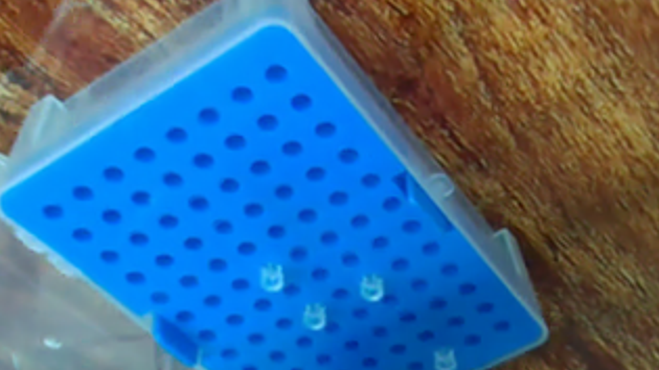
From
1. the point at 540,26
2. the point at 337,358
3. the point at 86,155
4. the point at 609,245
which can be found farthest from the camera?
the point at 609,245

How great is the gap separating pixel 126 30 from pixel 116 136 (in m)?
0.035

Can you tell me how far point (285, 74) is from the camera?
7.68 inches

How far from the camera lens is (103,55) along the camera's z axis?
23.0 centimetres

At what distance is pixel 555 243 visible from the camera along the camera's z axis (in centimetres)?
27.7

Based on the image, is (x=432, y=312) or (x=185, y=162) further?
(x=432, y=312)

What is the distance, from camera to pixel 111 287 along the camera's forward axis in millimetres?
233

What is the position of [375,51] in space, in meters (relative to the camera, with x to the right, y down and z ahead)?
(0.011, -0.033, 0.232)

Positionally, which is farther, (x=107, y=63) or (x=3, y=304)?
(x=3, y=304)

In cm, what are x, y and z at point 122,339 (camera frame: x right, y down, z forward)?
(-6.1, 4.6, 28.4)

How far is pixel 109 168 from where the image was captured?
0.209 m

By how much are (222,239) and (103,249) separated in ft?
0.092

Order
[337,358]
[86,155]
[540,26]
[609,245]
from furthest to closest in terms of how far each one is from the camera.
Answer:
[609,245] > [337,358] > [540,26] > [86,155]

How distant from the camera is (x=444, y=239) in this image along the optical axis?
0.227 meters

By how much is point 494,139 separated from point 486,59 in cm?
2.6

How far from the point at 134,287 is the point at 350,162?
0.064m

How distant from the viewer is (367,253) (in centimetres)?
23.0

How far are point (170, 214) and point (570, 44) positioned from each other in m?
0.106

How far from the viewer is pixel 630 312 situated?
297 mm

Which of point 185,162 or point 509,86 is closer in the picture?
point 185,162

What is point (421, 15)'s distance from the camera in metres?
0.227

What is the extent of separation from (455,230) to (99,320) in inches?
4.53

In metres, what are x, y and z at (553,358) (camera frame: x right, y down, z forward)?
(0.074, 0.057, 0.310)
